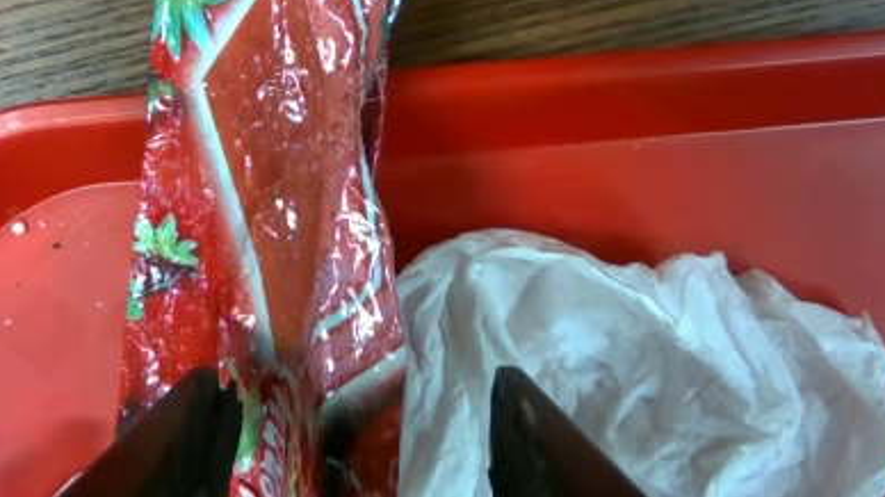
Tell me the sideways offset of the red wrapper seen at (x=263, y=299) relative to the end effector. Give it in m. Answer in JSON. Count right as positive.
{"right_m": -0.010}

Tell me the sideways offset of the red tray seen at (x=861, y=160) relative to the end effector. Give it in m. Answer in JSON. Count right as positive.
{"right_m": 0.085}

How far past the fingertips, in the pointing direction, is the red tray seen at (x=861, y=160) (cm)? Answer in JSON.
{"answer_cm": 3.9}

